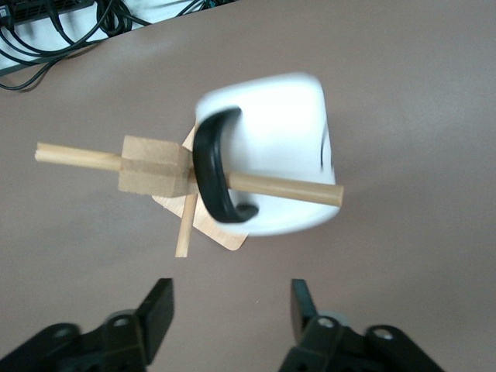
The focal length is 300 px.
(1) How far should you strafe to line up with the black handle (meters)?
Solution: 0.010 m left
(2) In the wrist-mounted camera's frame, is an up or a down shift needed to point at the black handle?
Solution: Up
